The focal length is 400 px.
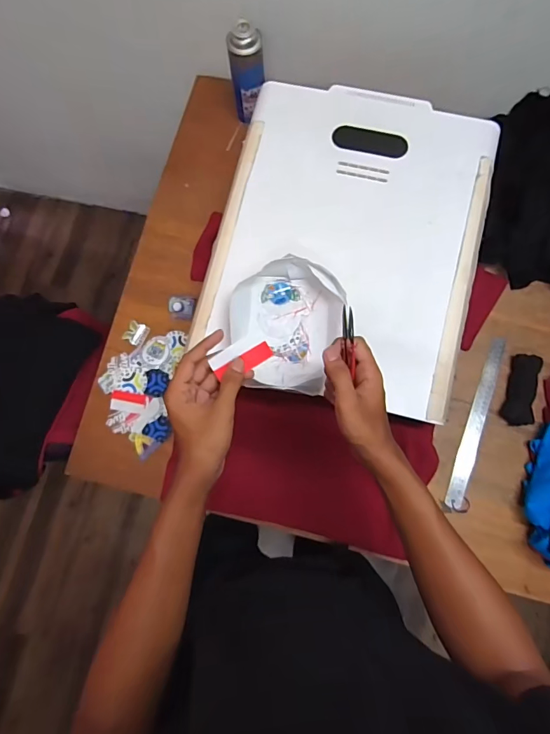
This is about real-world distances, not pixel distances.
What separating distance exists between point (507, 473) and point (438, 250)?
41.8cm

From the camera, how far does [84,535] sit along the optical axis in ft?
4.718

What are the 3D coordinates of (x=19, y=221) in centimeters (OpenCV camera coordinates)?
(-110.7, -62.8, 173.8)

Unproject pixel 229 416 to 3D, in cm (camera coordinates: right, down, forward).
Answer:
(-4.8, 5.2, 42.2)

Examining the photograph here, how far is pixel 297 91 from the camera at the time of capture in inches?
26.79

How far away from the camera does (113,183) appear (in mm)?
2101

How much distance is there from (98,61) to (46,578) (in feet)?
6.998

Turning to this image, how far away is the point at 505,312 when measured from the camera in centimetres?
77.6

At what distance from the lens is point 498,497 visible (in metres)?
0.715

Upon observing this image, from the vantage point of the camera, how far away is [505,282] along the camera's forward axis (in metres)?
0.774

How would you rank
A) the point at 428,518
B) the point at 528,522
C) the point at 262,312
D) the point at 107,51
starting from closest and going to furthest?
the point at 428,518 < the point at 262,312 < the point at 528,522 < the point at 107,51

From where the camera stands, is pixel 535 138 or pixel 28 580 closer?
pixel 535 138

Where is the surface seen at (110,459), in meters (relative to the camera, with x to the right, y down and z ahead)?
(-0.306, 0.172, 0.742)

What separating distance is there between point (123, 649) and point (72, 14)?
7.475 ft

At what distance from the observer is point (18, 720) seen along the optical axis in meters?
1.325

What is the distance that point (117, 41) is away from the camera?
69.15 inches

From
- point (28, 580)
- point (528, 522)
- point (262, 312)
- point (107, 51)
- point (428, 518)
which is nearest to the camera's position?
point (428, 518)

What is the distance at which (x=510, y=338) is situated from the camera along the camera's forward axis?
0.771 metres

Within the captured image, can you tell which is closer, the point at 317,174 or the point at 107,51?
the point at 317,174

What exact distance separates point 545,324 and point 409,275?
0.342 m

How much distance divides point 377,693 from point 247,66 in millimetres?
960

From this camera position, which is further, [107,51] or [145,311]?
[107,51]

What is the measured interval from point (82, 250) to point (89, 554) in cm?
120.1
